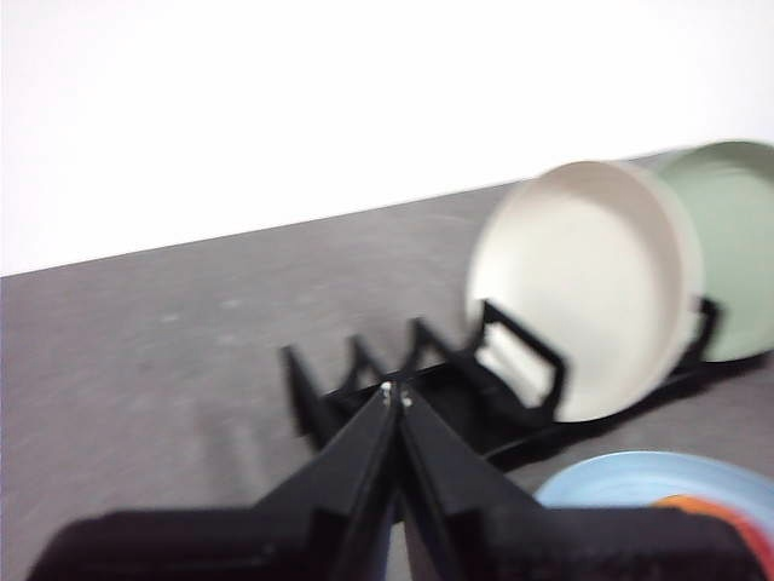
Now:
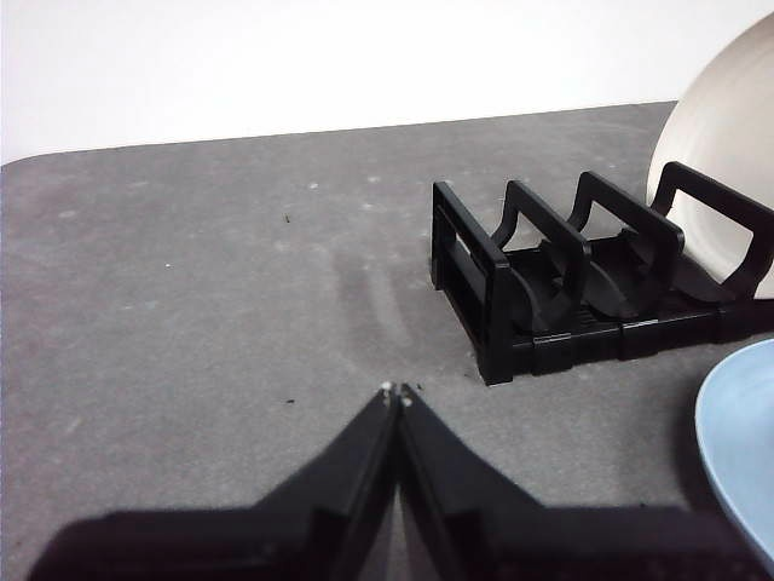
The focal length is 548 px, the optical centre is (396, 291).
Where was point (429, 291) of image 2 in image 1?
[293, 439]
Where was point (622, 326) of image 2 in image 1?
hidden
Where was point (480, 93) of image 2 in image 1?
[329, 194]
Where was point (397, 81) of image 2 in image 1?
[247, 191]
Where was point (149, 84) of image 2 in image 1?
out of view
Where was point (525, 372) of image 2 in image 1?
hidden
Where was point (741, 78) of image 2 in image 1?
[530, 221]
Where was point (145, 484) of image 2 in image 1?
out of view
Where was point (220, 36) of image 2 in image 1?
[55, 166]
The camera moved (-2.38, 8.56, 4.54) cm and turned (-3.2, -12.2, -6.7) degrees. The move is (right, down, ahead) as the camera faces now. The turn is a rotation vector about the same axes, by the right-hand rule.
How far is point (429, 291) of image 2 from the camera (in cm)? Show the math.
In image 1: (293, 439)
Lens distortion: small
With the camera's turn undone = (293, 439) rotated by (3.2, 12.2, 6.7) degrees = (397, 398)
Disparity in y = 398 − 291 = 107 px
Pixels from centre = 398 − 291 = 107 px
Depth = (focal length × move down − pixels from centre × move ahead) ÷ disparity = (548 × 8.56 − 107 × 4.54) ÷ 107 = (4690.88 − 485.78) ÷ 107 = 4205.1 ÷ 107 = 39.3 cm
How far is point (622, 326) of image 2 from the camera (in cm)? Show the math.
In image 1: hidden, so can't triangulate
Depth ≈ 31.8 cm
